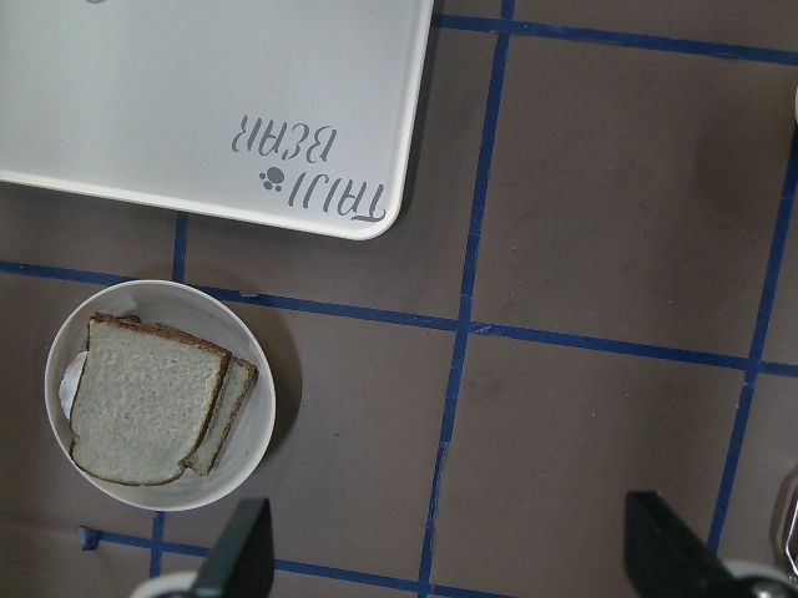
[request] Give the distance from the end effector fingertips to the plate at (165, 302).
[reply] 39 cm
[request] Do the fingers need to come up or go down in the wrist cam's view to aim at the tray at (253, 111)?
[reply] up
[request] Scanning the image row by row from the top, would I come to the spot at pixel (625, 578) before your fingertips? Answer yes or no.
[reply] no
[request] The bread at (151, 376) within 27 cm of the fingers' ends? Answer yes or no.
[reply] no
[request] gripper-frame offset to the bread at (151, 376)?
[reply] 22 cm left, 3 cm down, 31 cm forward
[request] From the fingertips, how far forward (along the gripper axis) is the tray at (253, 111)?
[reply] 33 cm
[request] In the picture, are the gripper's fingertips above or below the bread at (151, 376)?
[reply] below
